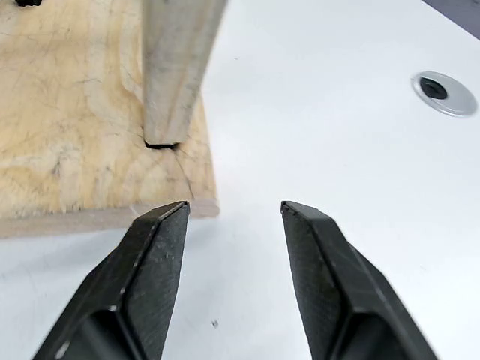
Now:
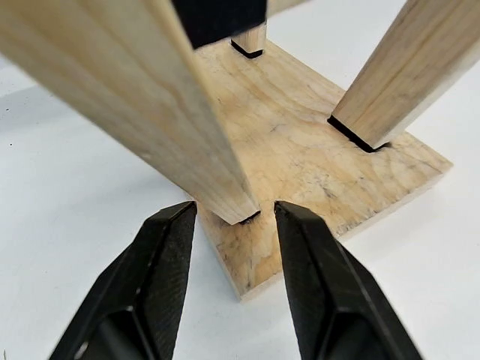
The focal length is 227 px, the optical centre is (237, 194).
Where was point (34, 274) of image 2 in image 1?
out of view
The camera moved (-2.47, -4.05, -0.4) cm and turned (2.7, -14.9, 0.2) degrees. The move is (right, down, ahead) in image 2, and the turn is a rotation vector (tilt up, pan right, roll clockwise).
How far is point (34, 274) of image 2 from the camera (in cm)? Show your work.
Same point in image 1: out of view, so can't triangulate
Depth by eye ≈ 15.3 cm
